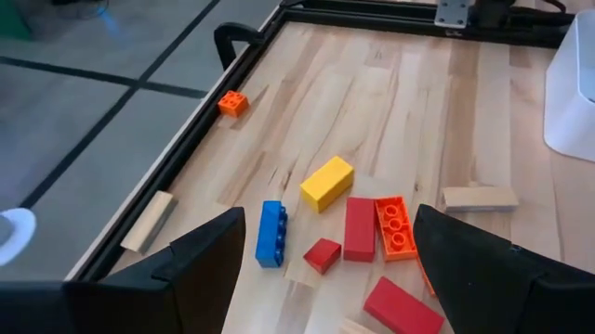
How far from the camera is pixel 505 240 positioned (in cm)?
7.6

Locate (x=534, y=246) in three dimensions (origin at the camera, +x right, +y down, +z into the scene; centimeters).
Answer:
(24.1, 7.9, 30.7)

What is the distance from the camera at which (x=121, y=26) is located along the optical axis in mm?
2539

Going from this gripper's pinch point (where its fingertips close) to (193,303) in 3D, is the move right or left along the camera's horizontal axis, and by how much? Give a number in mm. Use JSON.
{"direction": "left", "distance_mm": 34}

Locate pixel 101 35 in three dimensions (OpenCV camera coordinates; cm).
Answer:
(-165.2, -111.9, 247.5)

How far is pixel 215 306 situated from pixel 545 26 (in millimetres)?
646

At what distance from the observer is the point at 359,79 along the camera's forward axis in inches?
19.13

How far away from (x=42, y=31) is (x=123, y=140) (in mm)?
1860

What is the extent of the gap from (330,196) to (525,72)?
37.5 cm

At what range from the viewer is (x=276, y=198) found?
0.373 m

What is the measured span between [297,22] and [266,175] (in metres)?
0.373

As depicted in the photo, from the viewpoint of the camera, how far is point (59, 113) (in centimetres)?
193.8

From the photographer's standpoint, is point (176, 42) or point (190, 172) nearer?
point (190, 172)

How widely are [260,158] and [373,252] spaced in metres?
0.197

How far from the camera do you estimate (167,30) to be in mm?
2425

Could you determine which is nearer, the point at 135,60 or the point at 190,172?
the point at 190,172

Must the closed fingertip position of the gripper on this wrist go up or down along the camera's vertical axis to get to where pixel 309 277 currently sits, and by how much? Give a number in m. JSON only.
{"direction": "down", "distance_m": 0.093}

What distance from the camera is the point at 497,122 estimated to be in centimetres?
40.6

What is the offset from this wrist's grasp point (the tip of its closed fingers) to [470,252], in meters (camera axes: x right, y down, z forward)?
(0.032, 0.002, -0.035)

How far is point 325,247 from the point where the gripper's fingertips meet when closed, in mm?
216

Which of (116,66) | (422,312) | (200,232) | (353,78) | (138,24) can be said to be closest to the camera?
(200,232)

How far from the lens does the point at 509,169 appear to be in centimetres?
36.2

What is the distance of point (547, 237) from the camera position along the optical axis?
0.312m

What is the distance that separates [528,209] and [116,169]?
177.8 cm

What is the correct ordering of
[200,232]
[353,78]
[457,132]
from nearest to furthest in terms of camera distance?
1. [200,232]
2. [457,132]
3. [353,78]

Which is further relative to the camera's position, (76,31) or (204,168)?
(76,31)

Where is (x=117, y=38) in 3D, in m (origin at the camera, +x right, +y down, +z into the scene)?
(-1.493, -1.076, 2.432)
